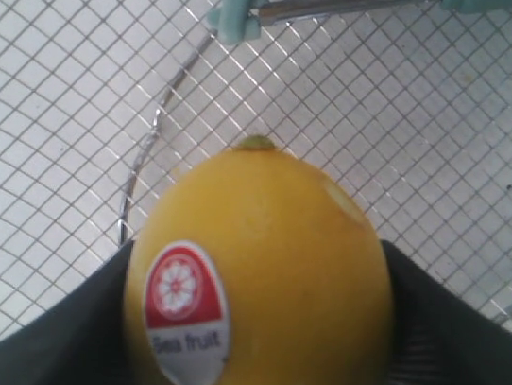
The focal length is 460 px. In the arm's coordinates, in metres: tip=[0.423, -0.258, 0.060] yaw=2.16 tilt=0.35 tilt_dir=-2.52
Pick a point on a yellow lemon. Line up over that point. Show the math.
Yellow lemon: at (264, 266)
Going straight down, the gripper lands at: (259, 273)
Gap right in the picture ≈ 0.001 m
Gap up in the picture ≈ 0.012 m
Picture right, in the arm's axes = (cos(yaw), sin(yaw)) = (cos(2.16), sin(2.16)) = (-0.556, 0.831)
Picture up, in the arm's axes = (-sin(yaw), cos(yaw)) = (-0.831, -0.556)
Move = gap right × picture right + gap up × picture up = 0.001 × (-0.556, 0.831) + 0.012 × (-0.831, -0.556) = (-0.011, -0.006) m
New position = tip + move = (0.423, -0.258) + (-0.011, -0.006) = (0.412, -0.264) m
Distance to move = √((-0.011)² + (-0.006)²) = 0.013 m
Lined up to begin with (within 0.02 m)? 0.013 < 0.02, so yes
